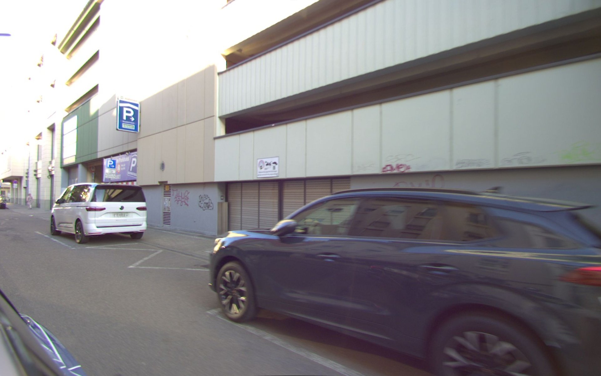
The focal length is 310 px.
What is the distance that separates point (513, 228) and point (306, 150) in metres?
6.67

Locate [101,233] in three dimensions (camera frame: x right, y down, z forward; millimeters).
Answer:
(-5936, 1395, 9531)

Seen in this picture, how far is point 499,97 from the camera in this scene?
5.54 meters

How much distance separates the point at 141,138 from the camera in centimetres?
1631

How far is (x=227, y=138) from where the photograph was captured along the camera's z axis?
1110 centimetres

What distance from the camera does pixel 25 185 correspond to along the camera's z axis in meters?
42.5

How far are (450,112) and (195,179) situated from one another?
9.59m

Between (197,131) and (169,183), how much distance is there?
2.99 meters

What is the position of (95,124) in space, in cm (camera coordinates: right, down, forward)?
(-1417, -428, 2208)

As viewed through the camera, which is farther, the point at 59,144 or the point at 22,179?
the point at 22,179

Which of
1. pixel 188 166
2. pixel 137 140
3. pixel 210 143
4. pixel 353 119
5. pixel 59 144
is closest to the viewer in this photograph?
pixel 353 119

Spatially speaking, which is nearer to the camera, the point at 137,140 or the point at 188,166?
the point at 188,166

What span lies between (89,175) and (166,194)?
15.0m

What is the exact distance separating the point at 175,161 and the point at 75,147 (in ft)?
57.8

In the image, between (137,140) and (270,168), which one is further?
(137,140)

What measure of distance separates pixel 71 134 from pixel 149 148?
54.1ft

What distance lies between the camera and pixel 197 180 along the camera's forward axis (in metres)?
12.4

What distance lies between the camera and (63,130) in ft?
94.6

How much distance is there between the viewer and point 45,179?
32.3 m

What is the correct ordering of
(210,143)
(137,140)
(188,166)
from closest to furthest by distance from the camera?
(210,143)
(188,166)
(137,140)

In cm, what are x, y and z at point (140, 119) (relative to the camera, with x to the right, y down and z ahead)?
(-812, -343, 1635)

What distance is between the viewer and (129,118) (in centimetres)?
1601

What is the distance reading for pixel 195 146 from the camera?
41.2 ft
